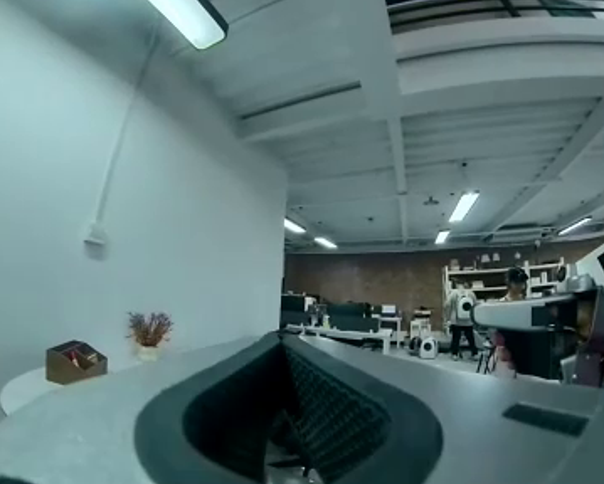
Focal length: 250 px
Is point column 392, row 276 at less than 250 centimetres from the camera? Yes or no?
No.
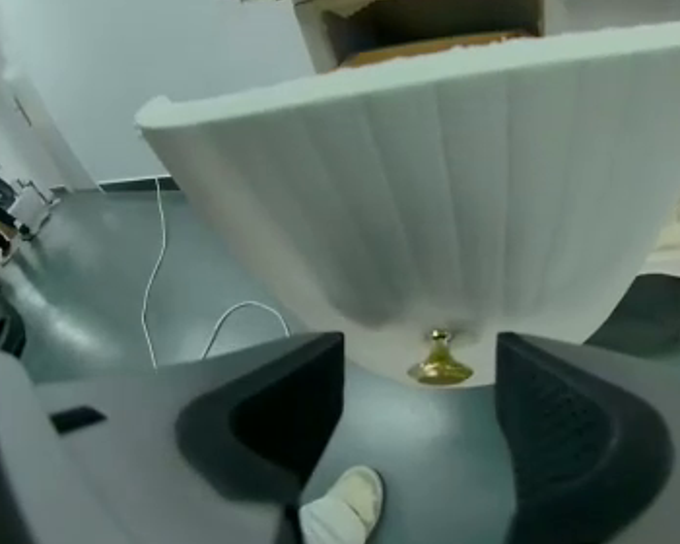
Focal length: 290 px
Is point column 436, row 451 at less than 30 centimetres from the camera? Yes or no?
No.
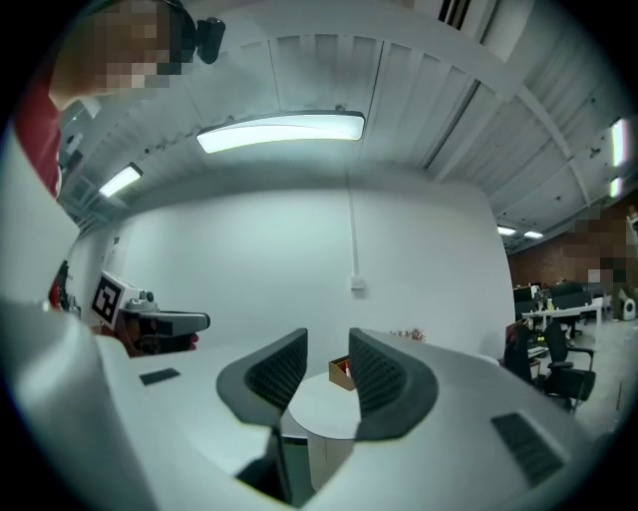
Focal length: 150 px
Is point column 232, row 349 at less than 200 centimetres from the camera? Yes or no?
Yes.
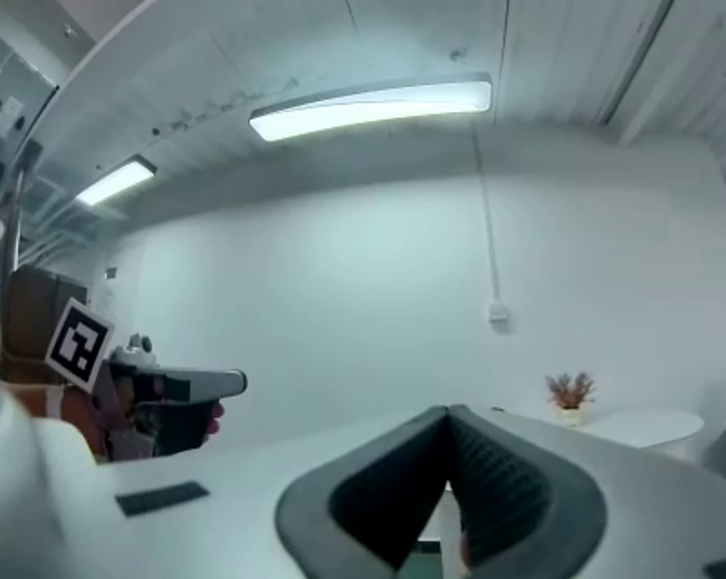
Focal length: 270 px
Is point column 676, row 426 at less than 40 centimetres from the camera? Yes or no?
No.
